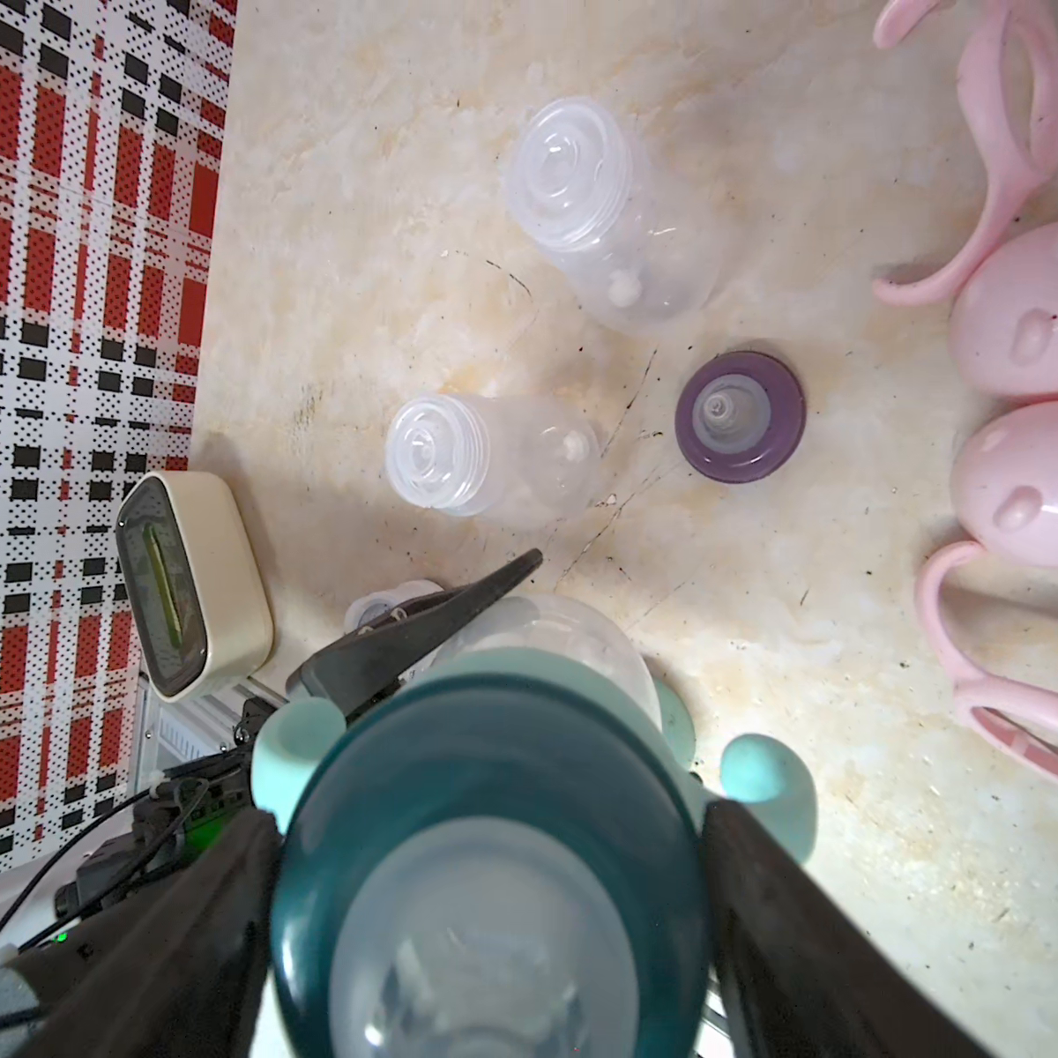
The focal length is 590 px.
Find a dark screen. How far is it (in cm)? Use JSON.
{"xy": [190, 587], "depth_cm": 53.0}
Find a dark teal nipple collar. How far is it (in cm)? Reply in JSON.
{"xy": [493, 778], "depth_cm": 8.0}
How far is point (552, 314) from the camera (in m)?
0.406
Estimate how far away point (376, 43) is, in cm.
49.5
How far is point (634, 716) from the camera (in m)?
0.093
